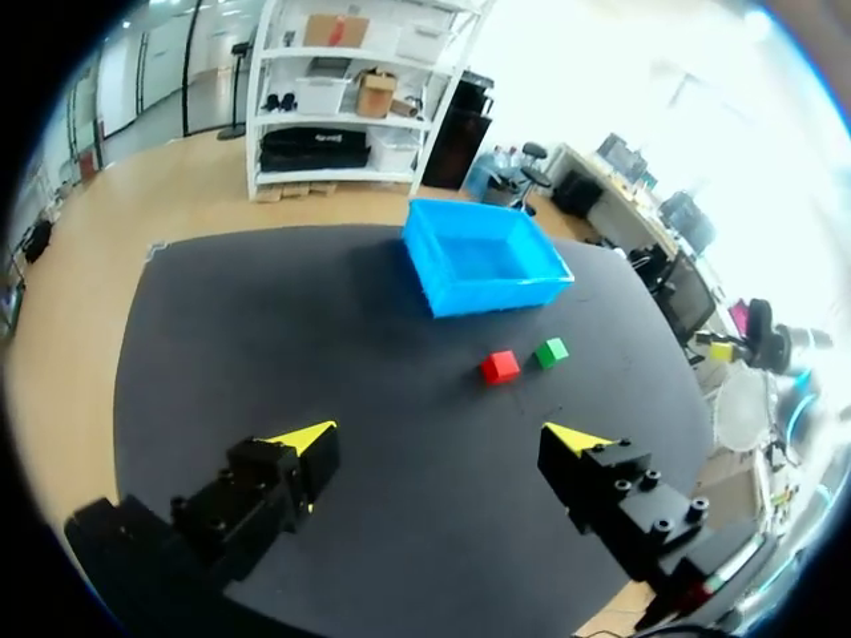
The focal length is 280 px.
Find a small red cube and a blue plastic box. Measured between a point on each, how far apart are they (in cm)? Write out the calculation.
Small red cube: at (500, 368), depth ~ 31.2 cm
Blue plastic box: at (483, 258), depth ~ 45.1 cm
Gap across the image ~ 16.0 cm
Depth gap = 45.1 - 31.2 = 13.9 cm
Straight-line distance = sqrt(gap across the image**2 + depth gap**2) = sqrt(16.0**2 + 13.9**2) = 21.2 cm
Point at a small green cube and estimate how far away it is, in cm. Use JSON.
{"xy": [551, 352], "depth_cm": 35.4}
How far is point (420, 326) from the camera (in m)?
0.340
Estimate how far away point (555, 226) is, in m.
2.308
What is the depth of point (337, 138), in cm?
141.7
